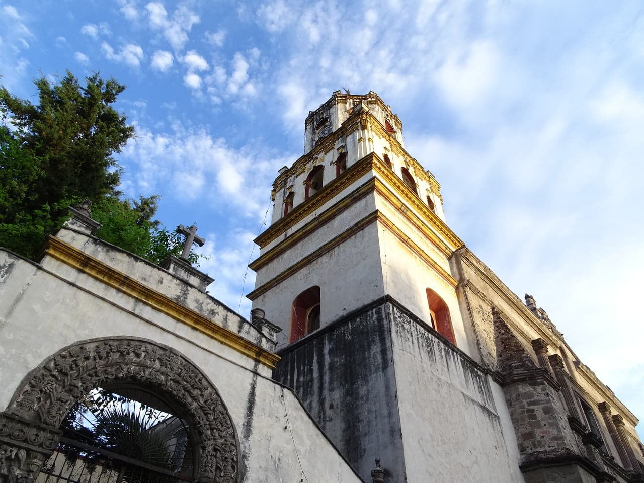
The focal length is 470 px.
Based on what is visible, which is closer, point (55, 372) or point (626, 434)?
point (55, 372)

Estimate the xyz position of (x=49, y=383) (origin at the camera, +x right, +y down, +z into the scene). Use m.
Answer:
(-2.81, 1.47, 4.86)

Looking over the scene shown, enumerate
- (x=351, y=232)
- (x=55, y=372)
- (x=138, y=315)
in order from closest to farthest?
(x=55, y=372) → (x=138, y=315) → (x=351, y=232)

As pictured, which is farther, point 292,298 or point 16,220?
point 292,298

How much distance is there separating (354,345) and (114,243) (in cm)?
547

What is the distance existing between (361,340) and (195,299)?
13.7 feet

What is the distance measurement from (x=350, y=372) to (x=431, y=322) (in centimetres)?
339

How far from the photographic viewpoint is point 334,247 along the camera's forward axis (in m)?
12.8

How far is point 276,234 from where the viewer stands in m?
15.8

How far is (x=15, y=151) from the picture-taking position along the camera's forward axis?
887cm

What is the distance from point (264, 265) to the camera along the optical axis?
15.2 m

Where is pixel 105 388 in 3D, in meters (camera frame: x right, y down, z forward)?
(-2.53, 1.72, 5.50)

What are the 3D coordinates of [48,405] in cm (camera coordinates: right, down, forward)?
(-278, 166, 478)

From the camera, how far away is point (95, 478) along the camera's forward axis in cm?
787

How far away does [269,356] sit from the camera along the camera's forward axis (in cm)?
710

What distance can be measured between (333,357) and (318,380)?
1.88 feet

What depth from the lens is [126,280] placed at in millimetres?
6004

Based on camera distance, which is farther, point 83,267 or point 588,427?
point 588,427

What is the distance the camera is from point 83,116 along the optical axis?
12.1 m

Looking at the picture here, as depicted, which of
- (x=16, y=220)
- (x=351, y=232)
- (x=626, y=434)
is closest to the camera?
(x=16, y=220)

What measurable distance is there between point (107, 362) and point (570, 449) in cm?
974

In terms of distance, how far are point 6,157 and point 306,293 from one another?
7430 mm

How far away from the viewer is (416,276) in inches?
482
